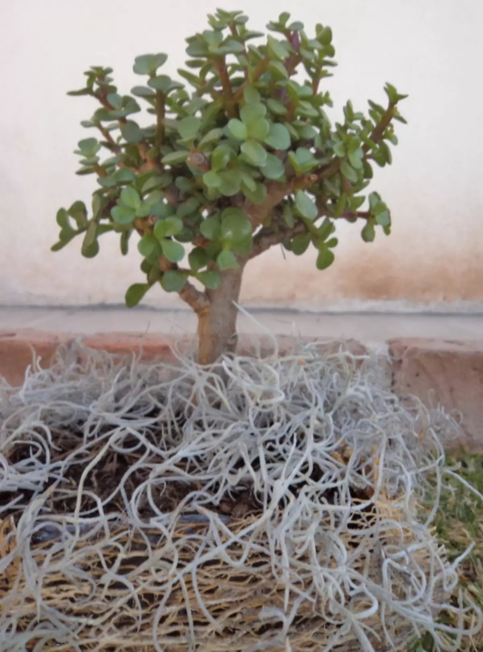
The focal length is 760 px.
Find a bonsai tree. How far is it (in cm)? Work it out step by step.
Location: (229, 163)
Edge pixels: (54, 250), (391, 85)
Size in the image = √((391 - 54)² + (250 - 85)²) = 375 px
True size ≈ 19.0 cm
Depth = focal length × true size / size in the image = 760 × 19.0 / 375 = 38.5 cm
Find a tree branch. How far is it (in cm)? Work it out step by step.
Location: (297, 229)
Edge pixels: (252, 246), (369, 211)
Size in the image = √((369 - 252)² + (246 - 211)²) = 122 px
True size ≈ 6.8 cm
Depth = focal length × true size / size in the image = 760 × 6.8 / 122 = 42.4 cm
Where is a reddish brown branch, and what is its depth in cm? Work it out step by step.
Location: (226, 86)
Edge pixels: (218, 57), (234, 117)
Size in the image = √((234 - 218)² + (117 - 57)²) = 62 px
True size ≈ 3.1 cm
Depth = focal length × true size / size in the image = 760 × 3.1 / 62 = 38.0 cm
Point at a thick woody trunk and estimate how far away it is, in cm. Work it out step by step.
Location: (219, 319)
Edge pixels: (207, 364), (232, 269)
Size in the image = √((232 - 207)² + (364 - 269)²) = 98 px
True size ≈ 5.6 cm
Depth = focal length × true size / size in the image = 760 × 5.6 / 98 = 43.4 cm
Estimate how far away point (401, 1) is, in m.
0.624
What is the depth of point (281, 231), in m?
0.424
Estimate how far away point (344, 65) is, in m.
0.630
